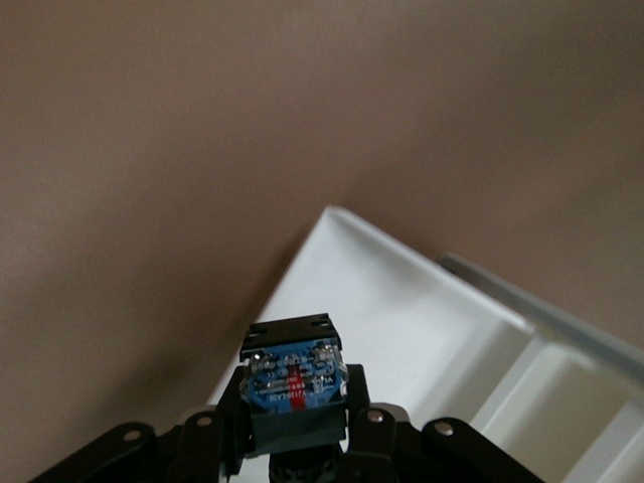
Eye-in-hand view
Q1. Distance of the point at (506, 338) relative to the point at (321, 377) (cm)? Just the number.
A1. 21.3

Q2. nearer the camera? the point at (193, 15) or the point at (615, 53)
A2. point at (193, 15)

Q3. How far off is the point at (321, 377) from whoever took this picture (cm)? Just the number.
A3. 12.8

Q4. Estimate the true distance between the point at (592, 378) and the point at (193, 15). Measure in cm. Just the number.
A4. 38.2

